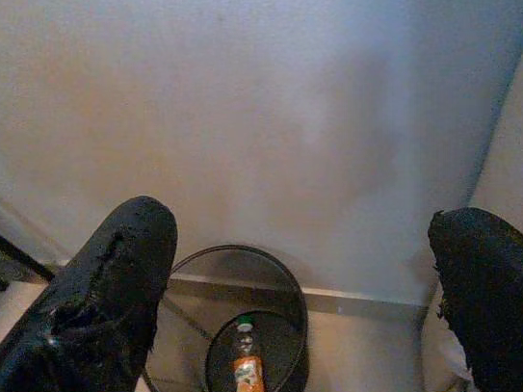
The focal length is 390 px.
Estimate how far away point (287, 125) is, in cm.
41.3
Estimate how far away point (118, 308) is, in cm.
6.9
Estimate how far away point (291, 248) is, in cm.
62.3
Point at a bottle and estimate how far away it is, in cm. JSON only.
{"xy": [248, 364], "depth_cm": 74.4}
